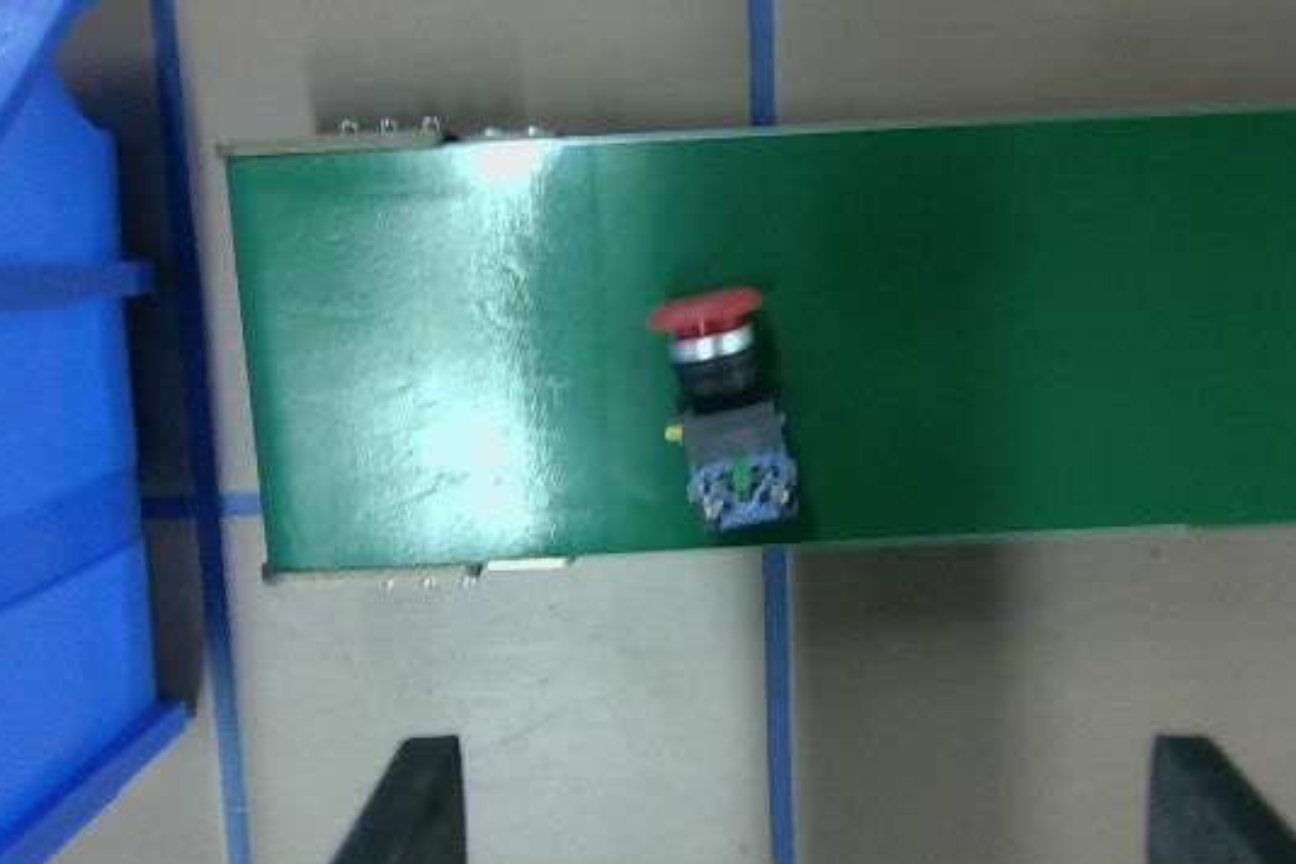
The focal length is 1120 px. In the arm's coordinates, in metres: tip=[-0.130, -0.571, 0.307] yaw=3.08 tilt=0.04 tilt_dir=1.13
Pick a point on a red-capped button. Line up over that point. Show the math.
Red-capped button: pixel (705, 314)
Spot straight below the gripper: (774, 426)
Error right in the picture ≈ -0.024 m
Error up in the picture ≈ 0.039 m
Picture right, in the arm's axes = (cos(yaw), sin(yaw)) = (cos(3.08), sin(3.08)) = (-0.998, 0.062)
Picture up, in the arm's axes = (-sin(yaw), cos(yaw)) = (-0.062, -0.998)
Move = error right × picture right + error up × picture up = -0.024 × (-0.998, 0.062) + 0.039 × (-0.062, -0.998) = (0.022, -0.040) m
New position = tip + move = (-0.130, -0.571) + (0.022, -0.040) = (-0.108, -0.611) m
Distance to move = √(0.022² + (-0.040)²) = 0.046 m
Lined up before the move (within 0.02 m)? 0.046 ≥ 0.02, so no
